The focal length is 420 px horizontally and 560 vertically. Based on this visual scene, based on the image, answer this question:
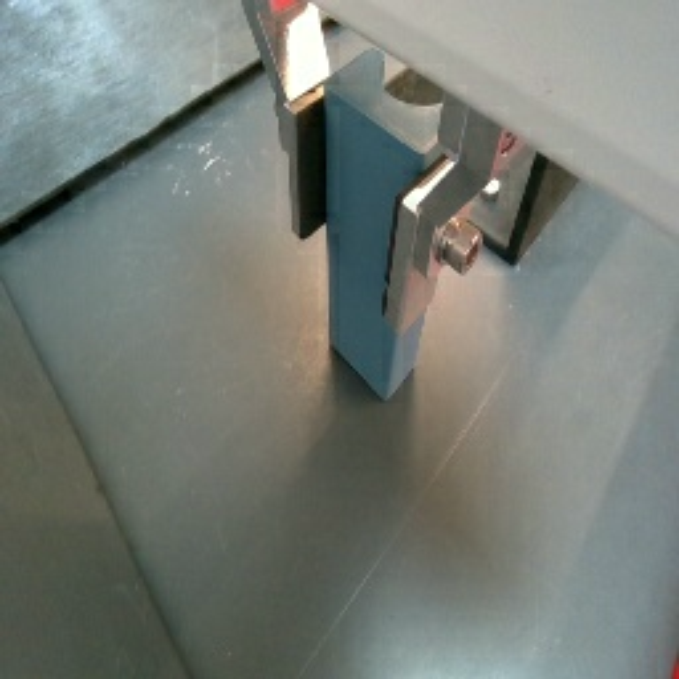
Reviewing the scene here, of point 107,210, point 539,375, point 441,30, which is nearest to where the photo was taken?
point 441,30

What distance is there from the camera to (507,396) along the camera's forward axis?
7.54 inches

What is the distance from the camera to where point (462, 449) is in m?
0.18

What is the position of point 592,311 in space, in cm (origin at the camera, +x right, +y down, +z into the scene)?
(13.5, -1.2, 21.2)

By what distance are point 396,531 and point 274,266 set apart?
4.95 inches

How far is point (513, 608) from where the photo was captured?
151 mm

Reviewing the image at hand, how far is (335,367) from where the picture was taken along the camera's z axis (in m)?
0.20

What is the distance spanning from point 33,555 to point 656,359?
0.872 feet

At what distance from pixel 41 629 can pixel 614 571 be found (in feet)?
0.64

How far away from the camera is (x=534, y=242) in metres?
0.24

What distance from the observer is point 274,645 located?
5.82 inches

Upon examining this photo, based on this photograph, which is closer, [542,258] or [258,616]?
[258,616]

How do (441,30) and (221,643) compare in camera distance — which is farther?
(221,643)

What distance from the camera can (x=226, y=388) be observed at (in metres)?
0.20

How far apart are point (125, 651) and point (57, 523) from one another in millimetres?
44

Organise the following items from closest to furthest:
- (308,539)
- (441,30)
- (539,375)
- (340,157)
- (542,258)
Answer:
(441,30), (340,157), (308,539), (539,375), (542,258)

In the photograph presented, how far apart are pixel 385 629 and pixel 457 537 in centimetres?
3.9

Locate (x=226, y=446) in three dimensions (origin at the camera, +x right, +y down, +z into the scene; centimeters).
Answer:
(-4.6, 3.5, 18.4)

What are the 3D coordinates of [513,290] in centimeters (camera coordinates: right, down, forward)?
(9.7, -2.1, 22.0)

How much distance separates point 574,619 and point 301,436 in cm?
11.6

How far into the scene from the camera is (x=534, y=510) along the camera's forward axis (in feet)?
0.55

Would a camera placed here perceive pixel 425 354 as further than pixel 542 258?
No

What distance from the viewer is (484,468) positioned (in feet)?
0.58
